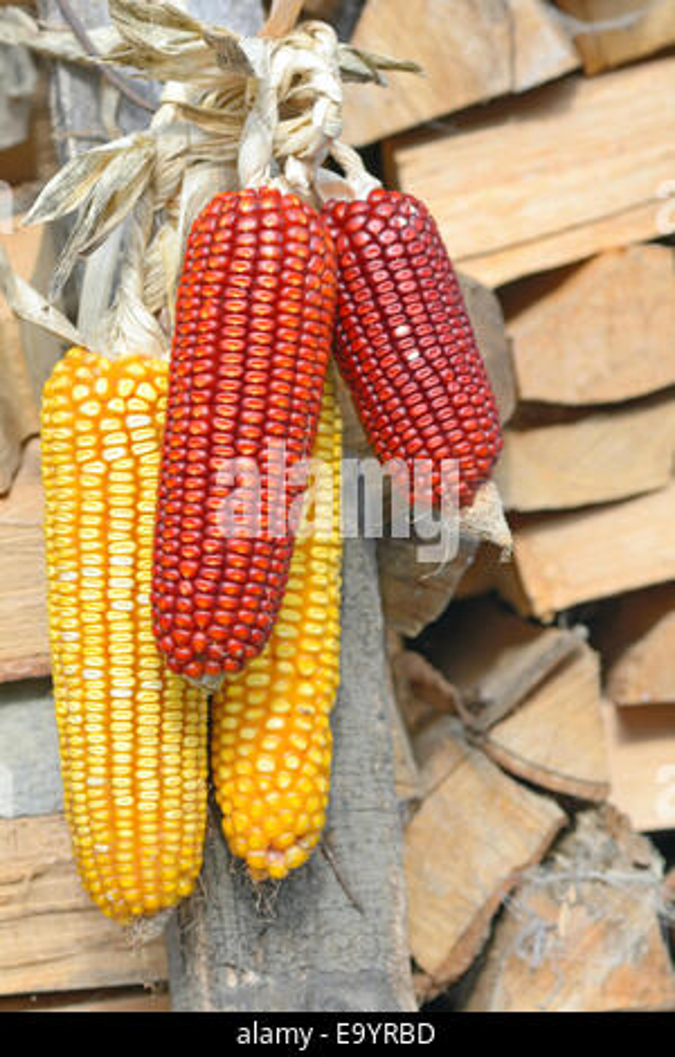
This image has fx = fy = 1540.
[request] Does the dark red corn cob at [239, 419] measure less than 7 centimeters from side to side?
[reply] yes
[request] Can you estimate how far the split log at [466, 851] is from the dark red corn cob at [239, 419]? Report lengths in centimetres.
[reply] 26.9 centimeters
[request] Compute the real length of the yellow corn cob at [115, 642]. Report lengths in centimetres.
[reply] 19.4 centimeters
[request] How long does the dark red corn cob at [239, 419] measure from end to end? Report lengths in centimetres.
[reply] 16.5 centimeters
[request] In this picture, how far from the camera is the dark red corn cob at [239, 419]? Report lengths in centimetres.
[reply] 51.0 centimeters
